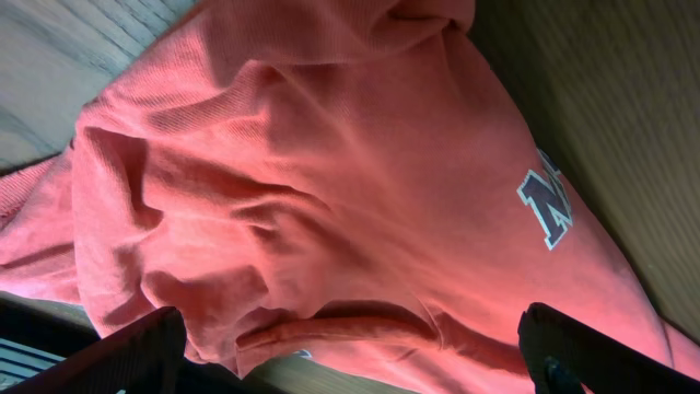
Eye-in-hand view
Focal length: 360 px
Which of the surface at [259, 285] and the surface at [432, 241] is at the front, depth-wise?
Going with the surface at [432, 241].
Which of the dark lettering @ [544, 205] and the surface at [109, 33] is at the front, depth-wise?
Going with the surface at [109, 33].
Which of the surface at [334, 351] and the surface at [409, 247] is at the front, depth-wise?
Going with the surface at [409, 247].
Which of the surface at [80, 134] and the surface at [547, 231] is at the front, depth-wise?
Going with the surface at [80, 134].
Straight-line distance, the surface at [409, 247] to the dark lettering @ [544, 205] in millimetres?
Just about 60 millimeters.
Give me the direct distance from the surface at [259, 285] to the surface at [547, 231]. (Unit: millimetres)
Looks like 142 millimeters.
How far is the surface at [432, 241] located from the surface at [334, 351] in millimetres?
That's roughly 119 millimeters.
